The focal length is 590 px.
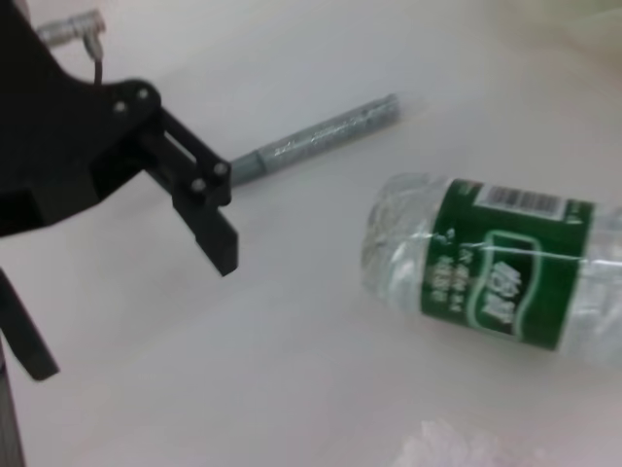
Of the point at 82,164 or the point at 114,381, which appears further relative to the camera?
the point at 114,381

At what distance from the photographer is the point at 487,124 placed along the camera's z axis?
0.315 meters

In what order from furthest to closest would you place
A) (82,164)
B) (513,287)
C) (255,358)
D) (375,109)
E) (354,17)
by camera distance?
(354,17), (375,109), (255,358), (513,287), (82,164)

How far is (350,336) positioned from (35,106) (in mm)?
171

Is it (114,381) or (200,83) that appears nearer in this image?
(114,381)

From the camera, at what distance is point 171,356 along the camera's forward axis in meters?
0.293

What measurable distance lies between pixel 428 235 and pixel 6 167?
5.67 inches

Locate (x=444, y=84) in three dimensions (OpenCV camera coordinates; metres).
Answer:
(0.072, -0.085, 0.335)

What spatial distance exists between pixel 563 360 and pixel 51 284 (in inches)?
10.48

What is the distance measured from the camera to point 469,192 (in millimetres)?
229

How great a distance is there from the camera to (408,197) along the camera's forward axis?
0.774 ft

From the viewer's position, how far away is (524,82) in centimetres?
32.2

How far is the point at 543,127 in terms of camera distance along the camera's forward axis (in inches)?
12.01

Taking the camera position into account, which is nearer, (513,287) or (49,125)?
(49,125)

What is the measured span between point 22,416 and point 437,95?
0.276 m

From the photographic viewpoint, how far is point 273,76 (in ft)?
1.218

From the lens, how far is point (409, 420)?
250 mm

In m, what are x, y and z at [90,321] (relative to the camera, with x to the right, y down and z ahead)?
(-0.120, 0.046, 0.315)

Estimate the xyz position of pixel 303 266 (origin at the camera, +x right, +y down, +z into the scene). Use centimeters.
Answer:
(-0.7, 1.6, 29.9)

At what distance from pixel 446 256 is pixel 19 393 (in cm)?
22.9

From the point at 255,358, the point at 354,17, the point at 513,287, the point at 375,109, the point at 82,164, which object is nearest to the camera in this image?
the point at 82,164

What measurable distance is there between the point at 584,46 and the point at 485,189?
0.149 metres

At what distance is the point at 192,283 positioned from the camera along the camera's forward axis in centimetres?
31.1
